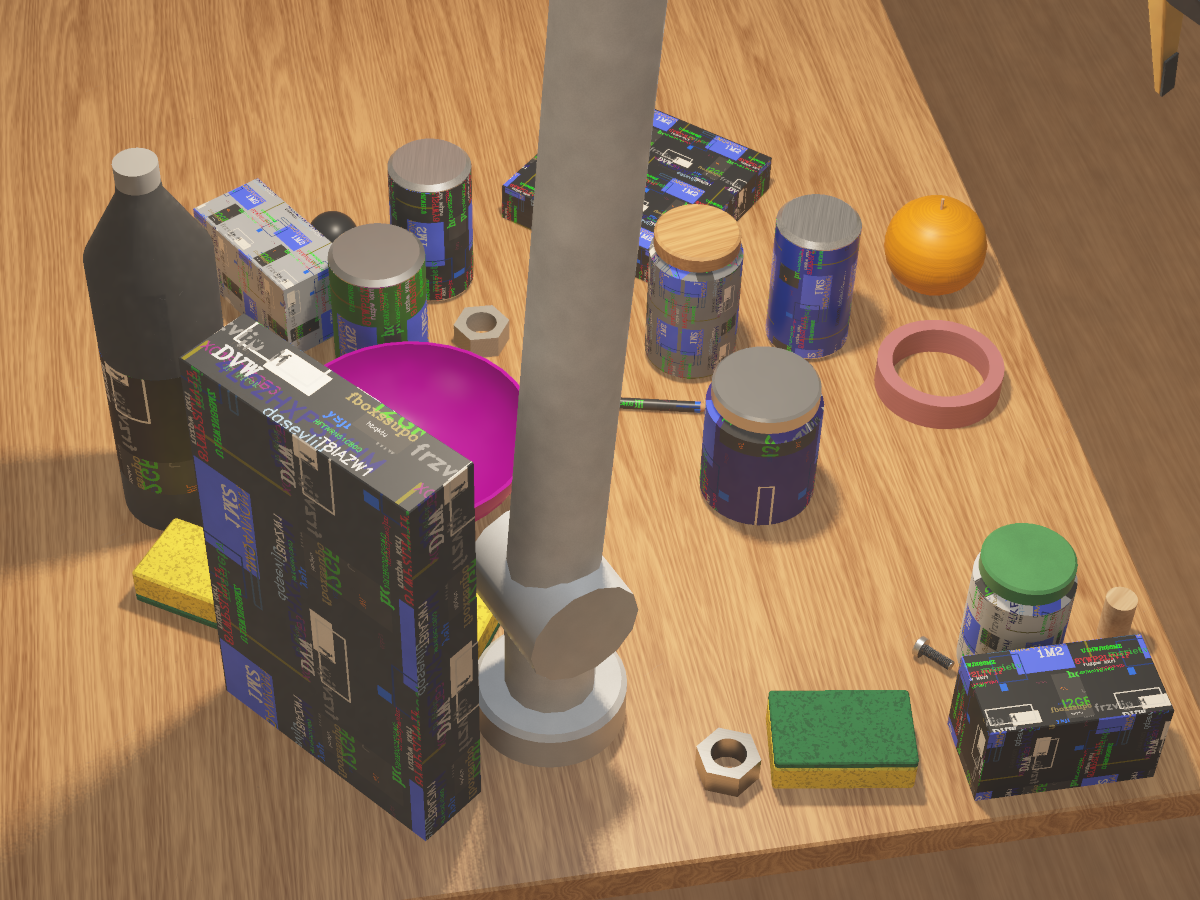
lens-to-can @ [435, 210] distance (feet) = 6
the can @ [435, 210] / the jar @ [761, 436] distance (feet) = 1
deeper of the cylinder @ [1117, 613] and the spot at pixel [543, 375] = cylinder @ [1117, 613]
